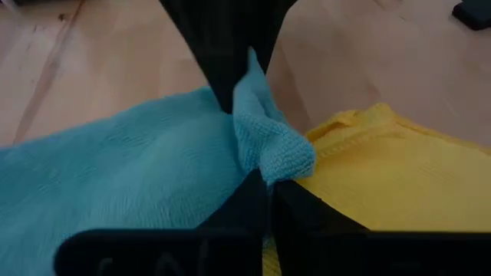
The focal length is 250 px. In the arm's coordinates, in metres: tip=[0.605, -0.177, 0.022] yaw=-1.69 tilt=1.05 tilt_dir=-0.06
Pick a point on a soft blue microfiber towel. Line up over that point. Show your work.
Soft blue microfiber towel: pixel (142, 169)
Going straight down, the gripper lands at: (270, 183)
Error right in the picture: about -0.063 m
Error up in the picture: about 0.013 m
Picture right, in the arm's axes = (cos(yaw), sin(yaw)) = (cos(-1.69), sin(-1.69)) = (-0.119, -0.993)
Picture up, in the arm's axes = (-sin(yaw), cos(yaw)) = (0.993, -0.119)
Move = error right * picture right + error up * picture up = -0.063 * (-0.119, -0.993) + 0.013 * (0.993, -0.119) = (0.020, 0.061) m
New position = tip + move = (0.605, -0.177) + (0.020, 0.061) = (0.625, -0.116) m
Distance to move = sqrt(0.020^2 + 0.061^2) = 0.064 m
Lined up before moving (within 0.02 m)? 0.064 >= 0.02, so no
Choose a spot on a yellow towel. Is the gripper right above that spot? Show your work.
Yellow towel: pixel (401, 176)
Going straight down, the gripper lands at: (270, 183)
Error right in the picture: about 0.059 m
Error up in the picture: about 0.003 m
Picture right, in the arm's axes = (cos(yaw), sin(yaw)) = (cos(-1.69), sin(-1.69)) = (-0.119, -0.993)
Picture up, in the arm's axes = (-sin(yaw), cos(yaw)) = (0.993, -0.119)
Move = error right * picture right + error up * picture up = 0.059 * (-0.119, -0.993) + 0.003 * (0.993, -0.119) = (-0.004, -0.059) m
New position = tip + move = (0.605, -0.177) + (-0.004, -0.059) = (0.601, -0.236) m
Distance to move = sqrt((-0.004)^2 + (-0.059)^2) = 0.059 m
Lined up (within 0.02 m)? 0.059 >= 0.02, so no
